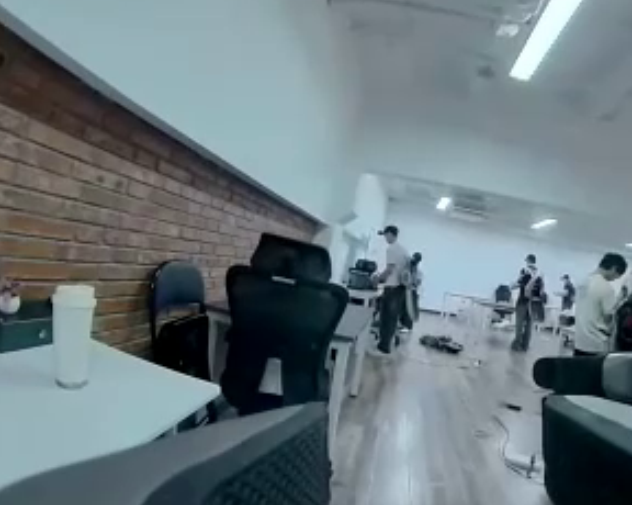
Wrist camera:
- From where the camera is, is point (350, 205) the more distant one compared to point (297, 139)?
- yes
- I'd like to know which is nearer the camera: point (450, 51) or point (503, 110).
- point (450, 51)
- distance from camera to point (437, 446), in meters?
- around 1.84 m
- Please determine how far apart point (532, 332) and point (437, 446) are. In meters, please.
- around 3.16 m
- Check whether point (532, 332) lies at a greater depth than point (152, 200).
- yes
